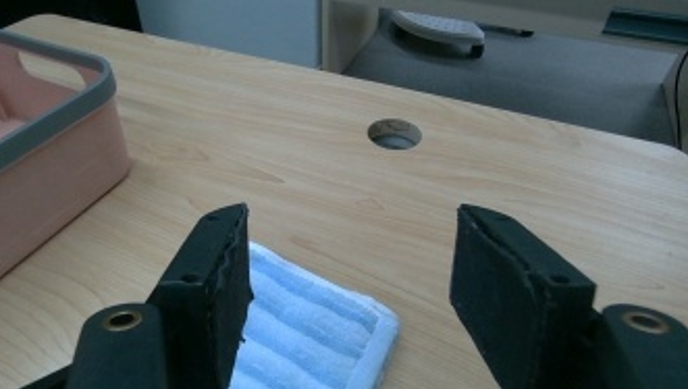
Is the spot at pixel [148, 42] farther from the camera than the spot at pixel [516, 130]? yes
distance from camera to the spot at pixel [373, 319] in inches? 9.8 inches
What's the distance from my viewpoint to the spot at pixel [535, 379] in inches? 2.9 inches
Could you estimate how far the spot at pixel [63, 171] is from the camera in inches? 11.7 inches
